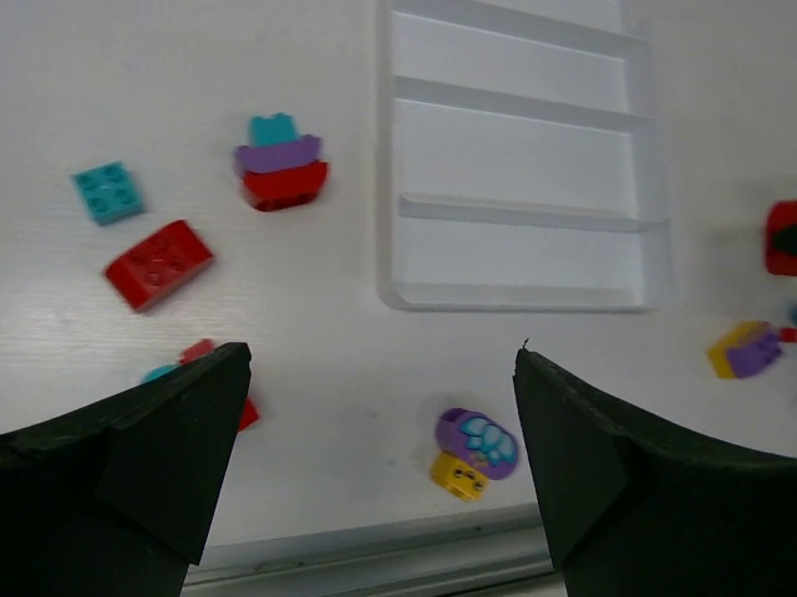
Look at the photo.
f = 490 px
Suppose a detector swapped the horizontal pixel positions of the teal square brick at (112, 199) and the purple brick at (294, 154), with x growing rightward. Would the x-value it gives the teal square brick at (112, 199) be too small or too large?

too large

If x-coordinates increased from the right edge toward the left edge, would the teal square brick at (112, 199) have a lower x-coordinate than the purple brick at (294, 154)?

no

